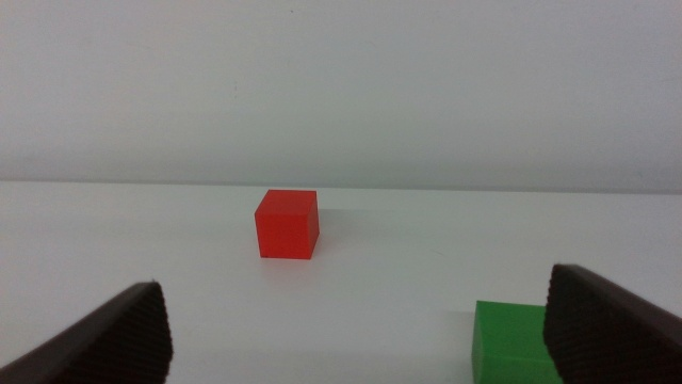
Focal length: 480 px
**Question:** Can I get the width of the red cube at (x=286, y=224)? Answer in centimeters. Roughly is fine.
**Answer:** Somewhere near 6 centimeters.

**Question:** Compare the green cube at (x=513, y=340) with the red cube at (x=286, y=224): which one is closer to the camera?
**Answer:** Closer: the green cube

